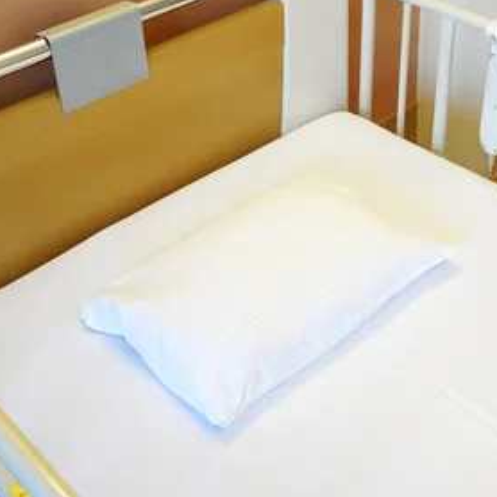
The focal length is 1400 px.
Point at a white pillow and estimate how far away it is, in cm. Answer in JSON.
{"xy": [261, 292], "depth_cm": 197.0}
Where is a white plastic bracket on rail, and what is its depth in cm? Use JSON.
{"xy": [313, 24], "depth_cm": 239.1}
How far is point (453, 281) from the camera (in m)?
2.09
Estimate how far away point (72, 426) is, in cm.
187.1
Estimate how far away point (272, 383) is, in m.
1.91
